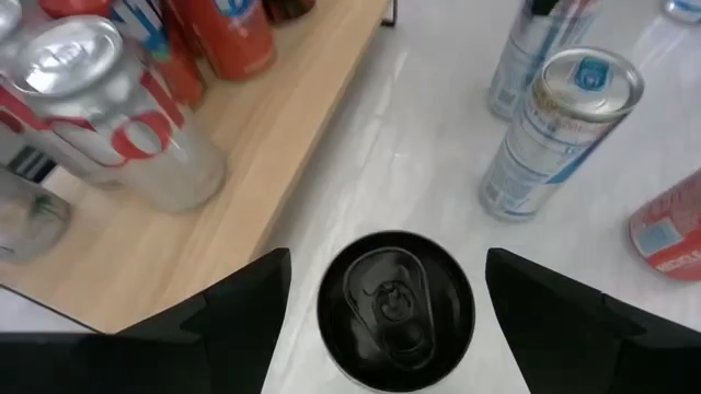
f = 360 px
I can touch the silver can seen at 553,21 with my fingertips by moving 13.0 centimetres right, 9.0 centimetres up and 18.0 centimetres forward.
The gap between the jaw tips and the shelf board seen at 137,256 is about 21.8 centimetres.
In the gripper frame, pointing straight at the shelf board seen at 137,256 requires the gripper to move down.
